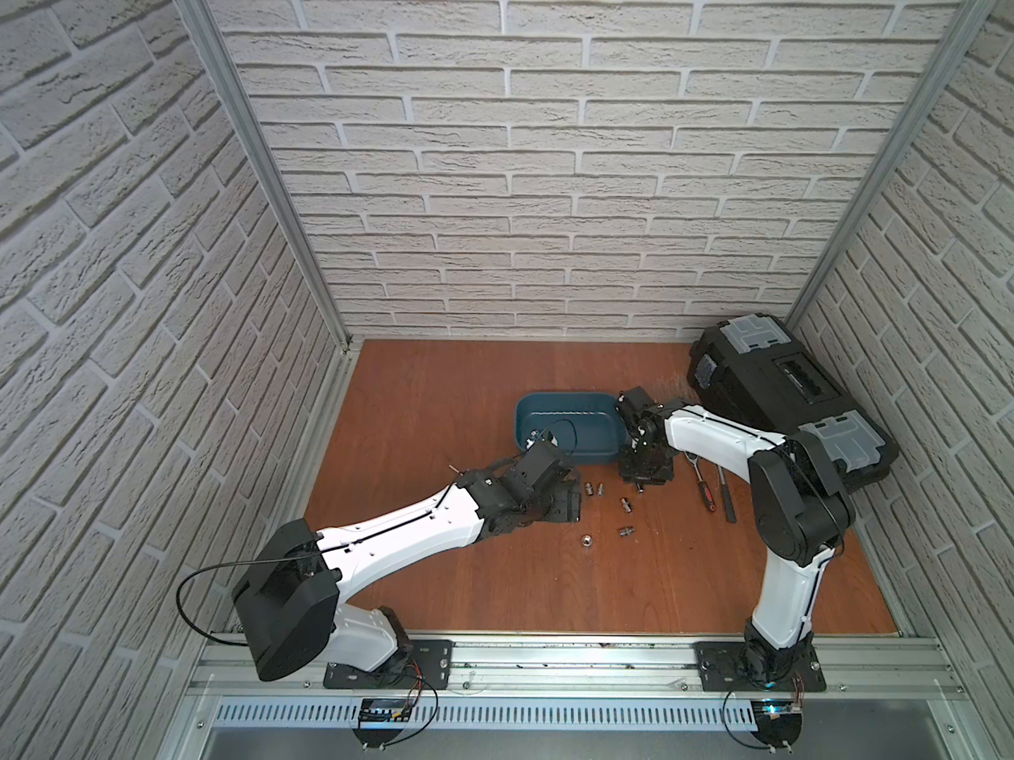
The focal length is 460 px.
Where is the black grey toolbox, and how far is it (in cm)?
(748, 371), 94.8 cm
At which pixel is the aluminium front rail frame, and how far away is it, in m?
(680, 704), 0.724 m
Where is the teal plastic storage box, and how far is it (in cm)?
(594, 424), 107.8 cm
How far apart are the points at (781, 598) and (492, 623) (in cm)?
46.8
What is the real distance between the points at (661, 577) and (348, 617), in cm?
55.7
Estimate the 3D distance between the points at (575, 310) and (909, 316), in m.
0.691
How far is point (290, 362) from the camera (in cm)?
101.7
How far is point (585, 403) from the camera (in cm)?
107.7
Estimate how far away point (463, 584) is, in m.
0.840
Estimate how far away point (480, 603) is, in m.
0.824
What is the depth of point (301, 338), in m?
1.070
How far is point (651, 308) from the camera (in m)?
1.200
